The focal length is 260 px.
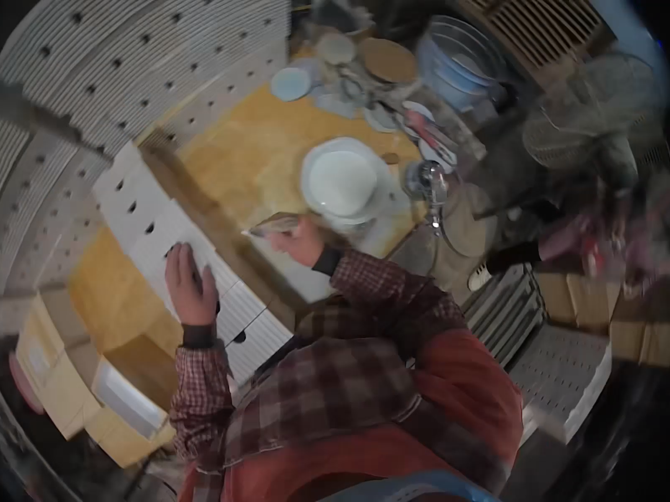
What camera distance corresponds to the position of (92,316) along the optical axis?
18.72 inches

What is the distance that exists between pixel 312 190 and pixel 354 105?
27.3cm

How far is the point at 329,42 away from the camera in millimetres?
588

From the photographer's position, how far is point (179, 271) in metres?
0.352

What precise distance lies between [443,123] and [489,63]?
34.1 cm

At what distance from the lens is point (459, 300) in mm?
1344

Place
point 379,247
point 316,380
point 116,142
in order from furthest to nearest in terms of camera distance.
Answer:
point 379,247, point 116,142, point 316,380

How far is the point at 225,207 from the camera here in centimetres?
56.6

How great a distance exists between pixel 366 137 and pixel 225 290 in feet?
1.660

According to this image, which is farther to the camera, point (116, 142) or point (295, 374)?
point (116, 142)

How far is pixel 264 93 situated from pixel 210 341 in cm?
58.0

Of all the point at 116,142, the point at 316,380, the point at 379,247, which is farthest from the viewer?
the point at 379,247

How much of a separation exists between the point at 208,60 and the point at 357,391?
0.620 m

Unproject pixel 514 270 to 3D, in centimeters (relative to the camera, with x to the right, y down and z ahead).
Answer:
(108.8, 12.8, 128.2)

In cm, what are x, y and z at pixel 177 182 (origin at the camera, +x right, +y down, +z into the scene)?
(-37.1, -16.1, 51.3)

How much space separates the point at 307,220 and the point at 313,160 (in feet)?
0.790

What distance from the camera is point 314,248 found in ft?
1.222

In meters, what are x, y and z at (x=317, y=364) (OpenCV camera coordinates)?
(-0.019, 0.134, 0.283)

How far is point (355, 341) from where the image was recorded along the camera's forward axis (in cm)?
31.7

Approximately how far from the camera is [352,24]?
54.4 cm

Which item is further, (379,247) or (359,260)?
(379,247)

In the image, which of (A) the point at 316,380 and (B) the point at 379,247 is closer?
(A) the point at 316,380

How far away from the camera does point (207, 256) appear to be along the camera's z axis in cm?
38.7
